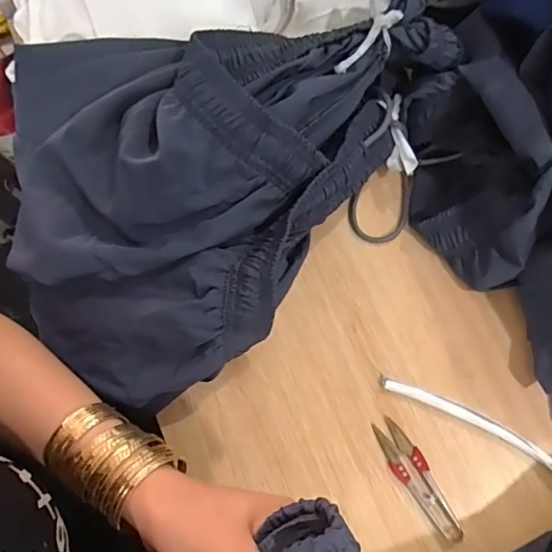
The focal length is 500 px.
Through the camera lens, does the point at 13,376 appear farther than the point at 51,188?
No

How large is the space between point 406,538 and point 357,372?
13.3 centimetres

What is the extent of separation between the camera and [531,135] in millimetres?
348

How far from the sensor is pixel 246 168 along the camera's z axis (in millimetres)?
378

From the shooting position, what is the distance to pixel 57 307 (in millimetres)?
398

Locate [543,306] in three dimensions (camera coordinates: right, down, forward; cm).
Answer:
(21.2, 2.5, 39.0)

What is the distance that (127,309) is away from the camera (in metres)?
0.374

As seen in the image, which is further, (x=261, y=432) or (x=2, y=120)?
(x=2, y=120)

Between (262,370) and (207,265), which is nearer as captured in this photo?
(207,265)

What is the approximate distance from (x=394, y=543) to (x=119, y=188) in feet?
1.130

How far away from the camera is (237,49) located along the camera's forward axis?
0.389 m

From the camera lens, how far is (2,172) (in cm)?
84.3

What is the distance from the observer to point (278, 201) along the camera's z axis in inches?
15.16

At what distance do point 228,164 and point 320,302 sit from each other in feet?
0.462

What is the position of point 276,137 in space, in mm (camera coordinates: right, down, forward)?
(0, -102, 368)

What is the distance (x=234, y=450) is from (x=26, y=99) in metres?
0.348

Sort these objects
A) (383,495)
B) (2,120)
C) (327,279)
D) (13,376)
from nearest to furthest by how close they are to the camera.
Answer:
(13,376)
(383,495)
(327,279)
(2,120)

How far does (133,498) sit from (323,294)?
0.229 meters

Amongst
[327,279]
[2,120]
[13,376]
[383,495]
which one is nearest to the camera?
[13,376]

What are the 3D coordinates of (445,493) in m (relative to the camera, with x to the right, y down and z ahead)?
(0.136, 0.174, 0.390)

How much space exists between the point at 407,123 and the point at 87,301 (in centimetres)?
30.7

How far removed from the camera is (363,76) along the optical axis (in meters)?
0.384

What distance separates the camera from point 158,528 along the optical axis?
25.3 centimetres
